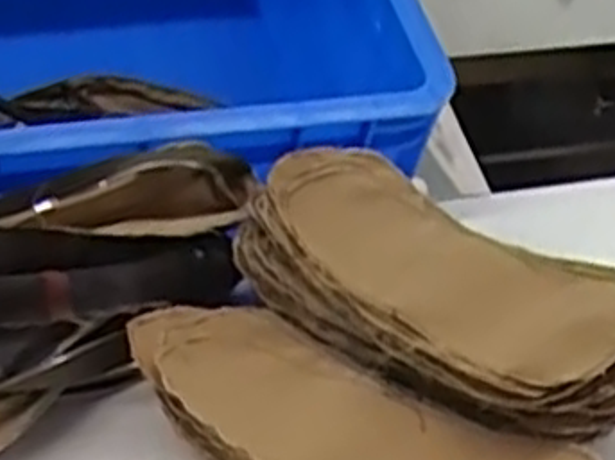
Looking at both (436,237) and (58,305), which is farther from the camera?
(436,237)

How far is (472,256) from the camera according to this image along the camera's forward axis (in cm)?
50.1

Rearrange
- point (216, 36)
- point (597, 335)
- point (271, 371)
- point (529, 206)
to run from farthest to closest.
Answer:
1. point (216, 36)
2. point (529, 206)
3. point (271, 371)
4. point (597, 335)

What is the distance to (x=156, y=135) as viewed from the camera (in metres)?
0.59

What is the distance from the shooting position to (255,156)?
60.8cm

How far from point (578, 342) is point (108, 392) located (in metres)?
0.21

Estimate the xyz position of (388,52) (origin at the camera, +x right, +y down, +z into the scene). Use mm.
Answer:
(50, -110, 693)

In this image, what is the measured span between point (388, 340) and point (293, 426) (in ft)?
0.19

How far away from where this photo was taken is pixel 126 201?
0.55 meters

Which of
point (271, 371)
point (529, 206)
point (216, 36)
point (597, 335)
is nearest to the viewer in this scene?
point (597, 335)

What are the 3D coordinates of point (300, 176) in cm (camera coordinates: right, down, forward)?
(-0.4, -2.7, 54.7)

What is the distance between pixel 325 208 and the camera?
1.773 feet

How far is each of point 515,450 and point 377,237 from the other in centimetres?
12.8

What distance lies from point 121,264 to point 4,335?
6.6cm

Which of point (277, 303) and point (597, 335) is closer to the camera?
point (597, 335)

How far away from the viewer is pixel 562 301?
472mm

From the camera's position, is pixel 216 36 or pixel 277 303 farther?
pixel 216 36

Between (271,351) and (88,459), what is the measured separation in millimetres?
95

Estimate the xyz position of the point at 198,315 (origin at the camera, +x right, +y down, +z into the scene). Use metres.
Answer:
(-0.050, 0.039, 0.500)

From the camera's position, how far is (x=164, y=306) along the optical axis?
493 mm

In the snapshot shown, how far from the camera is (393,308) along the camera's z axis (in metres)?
0.48

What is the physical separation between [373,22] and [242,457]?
0.35 metres

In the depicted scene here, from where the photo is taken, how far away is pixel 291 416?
18.14 inches
